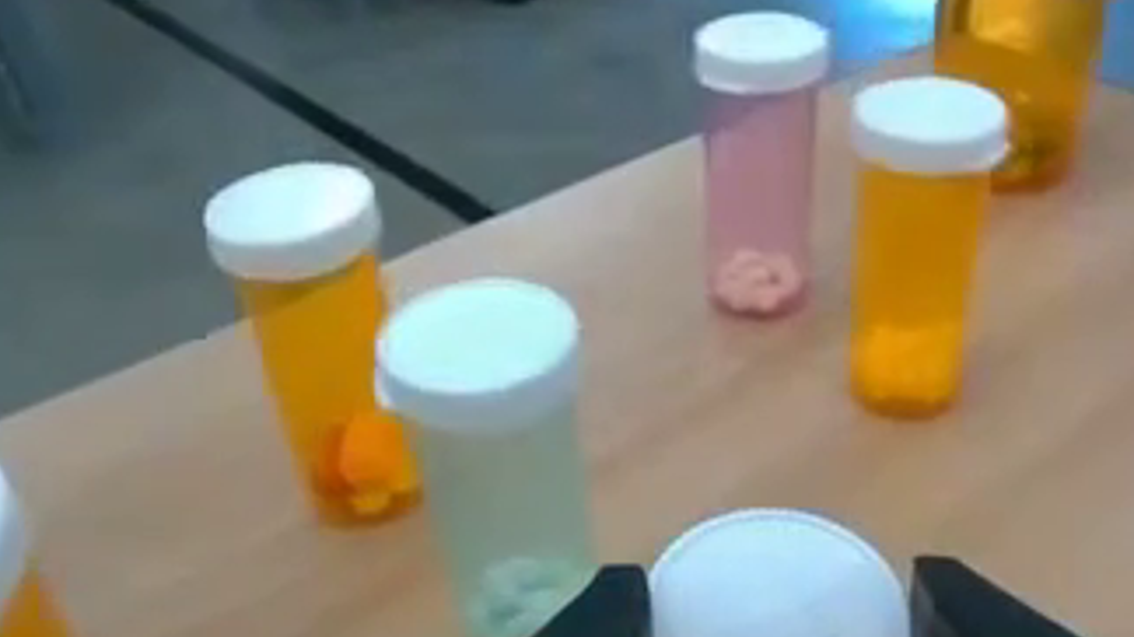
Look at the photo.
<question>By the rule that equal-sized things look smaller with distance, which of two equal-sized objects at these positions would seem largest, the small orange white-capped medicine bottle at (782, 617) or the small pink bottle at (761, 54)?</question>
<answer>The small orange white-capped medicine bottle.</answer>
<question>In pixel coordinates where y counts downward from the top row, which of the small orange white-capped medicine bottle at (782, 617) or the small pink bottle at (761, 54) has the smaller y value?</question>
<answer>The small pink bottle.</answer>
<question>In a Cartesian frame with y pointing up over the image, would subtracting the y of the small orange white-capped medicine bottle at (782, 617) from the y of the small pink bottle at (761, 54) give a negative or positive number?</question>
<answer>Positive.</answer>
